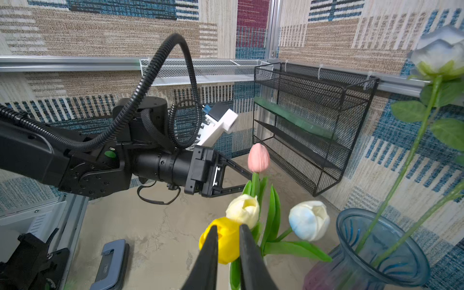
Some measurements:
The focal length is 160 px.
### For my lab report, what is the width of the white tulip at (308, 216)?
My estimate is 3.8 cm.

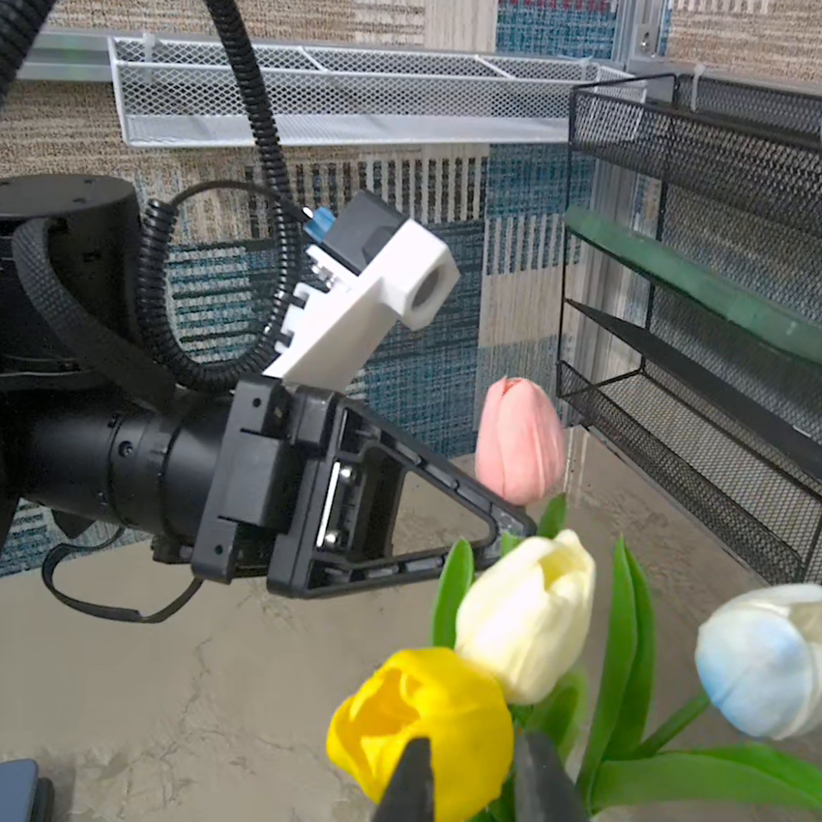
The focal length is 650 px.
### For my lab report, what is the width of the small pink tulip at (523, 436)?
My estimate is 3.1 cm.

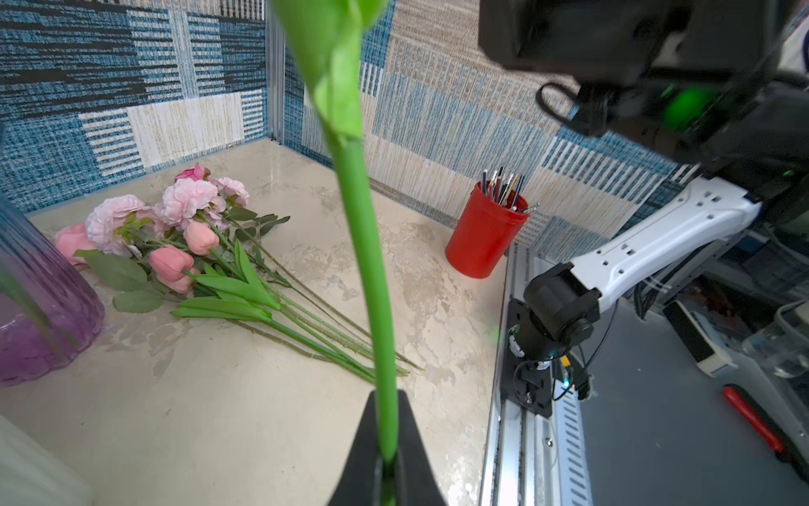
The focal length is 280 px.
### For my lab report, what is the width of the red cup?
My estimate is 10.1 cm.

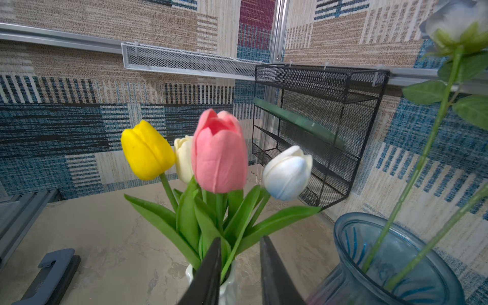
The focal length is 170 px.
### For my lab report, what is the width of the pink tulip at (219, 149)?
My estimate is 3.1 cm.

